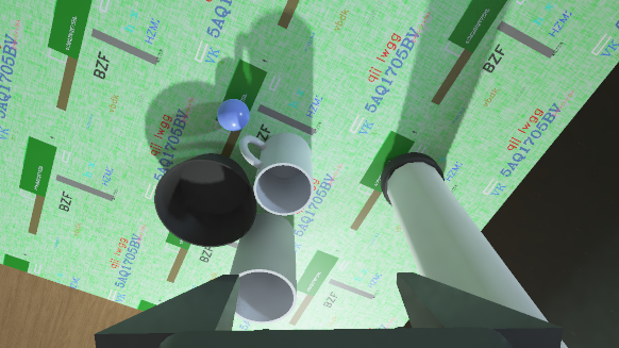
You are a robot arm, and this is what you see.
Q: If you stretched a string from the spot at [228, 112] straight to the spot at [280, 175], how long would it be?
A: ~13.1 centimeters
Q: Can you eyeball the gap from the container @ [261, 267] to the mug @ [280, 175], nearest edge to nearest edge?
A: ~6.0 centimeters
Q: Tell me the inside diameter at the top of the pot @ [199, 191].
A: ~13.6 centimeters
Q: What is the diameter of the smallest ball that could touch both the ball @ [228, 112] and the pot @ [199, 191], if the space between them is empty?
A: ~4.1 centimeters
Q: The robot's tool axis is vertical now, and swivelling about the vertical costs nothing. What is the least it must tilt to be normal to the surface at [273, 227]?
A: ~87 deg
